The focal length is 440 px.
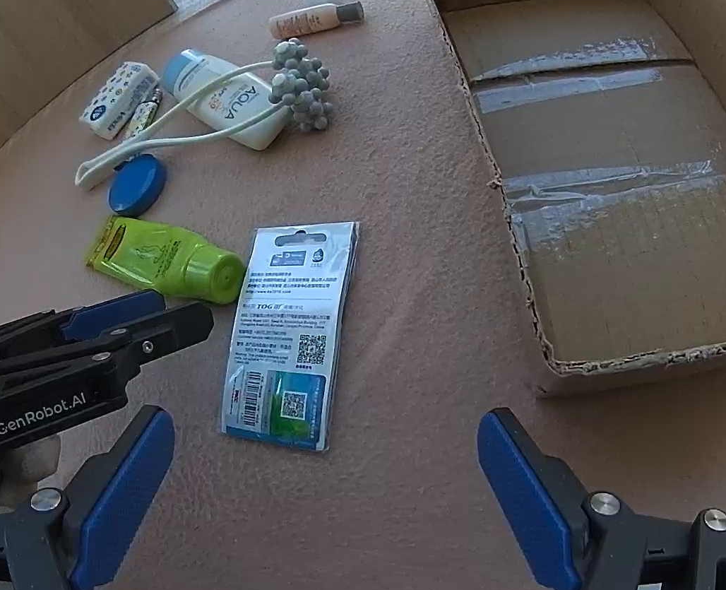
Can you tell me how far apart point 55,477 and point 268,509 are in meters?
0.17

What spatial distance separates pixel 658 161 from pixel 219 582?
299 mm

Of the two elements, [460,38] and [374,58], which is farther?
[374,58]

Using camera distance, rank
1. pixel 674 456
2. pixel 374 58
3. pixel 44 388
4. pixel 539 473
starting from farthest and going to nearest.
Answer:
pixel 374 58
pixel 674 456
pixel 44 388
pixel 539 473

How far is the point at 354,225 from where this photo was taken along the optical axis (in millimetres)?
215

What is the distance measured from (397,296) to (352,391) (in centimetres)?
4.7

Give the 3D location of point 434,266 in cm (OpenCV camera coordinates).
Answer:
(3.3, -1.3, 19.8)

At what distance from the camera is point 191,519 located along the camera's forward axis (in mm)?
189

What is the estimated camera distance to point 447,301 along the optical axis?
0.624 ft

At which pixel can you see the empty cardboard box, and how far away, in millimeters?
[695,360], 94 millimeters

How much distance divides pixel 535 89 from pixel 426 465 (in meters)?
0.20

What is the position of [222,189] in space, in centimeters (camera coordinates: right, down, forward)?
(-8.8, -6.6, 25.8)

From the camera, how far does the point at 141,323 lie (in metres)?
0.17

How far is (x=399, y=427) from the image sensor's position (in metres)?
0.18

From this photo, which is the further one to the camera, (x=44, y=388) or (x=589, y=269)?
(x=589, y=269)

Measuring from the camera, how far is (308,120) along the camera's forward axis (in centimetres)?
24.0

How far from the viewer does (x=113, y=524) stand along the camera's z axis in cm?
6.9

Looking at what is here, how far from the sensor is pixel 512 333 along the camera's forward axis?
0.580 ft
